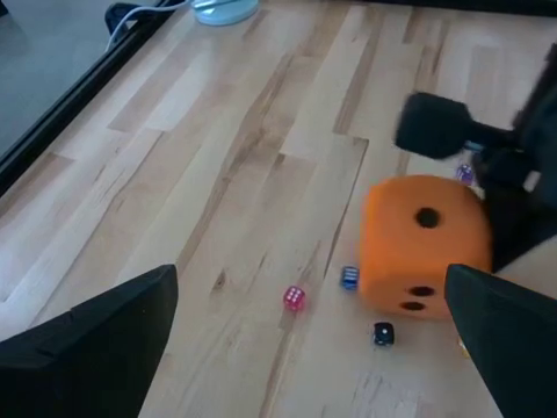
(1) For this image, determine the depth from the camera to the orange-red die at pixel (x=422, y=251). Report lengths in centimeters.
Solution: Around 22.9 cm
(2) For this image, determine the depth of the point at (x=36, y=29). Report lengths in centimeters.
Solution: Around 246.6 cm
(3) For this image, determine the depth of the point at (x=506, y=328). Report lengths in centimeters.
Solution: Around 8.2 cm
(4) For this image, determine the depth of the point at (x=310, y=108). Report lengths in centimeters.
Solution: Around 43.6 cm
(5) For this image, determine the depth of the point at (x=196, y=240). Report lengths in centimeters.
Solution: Around 34.8 cm
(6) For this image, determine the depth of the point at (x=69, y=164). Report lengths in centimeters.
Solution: Around 42.4 cm
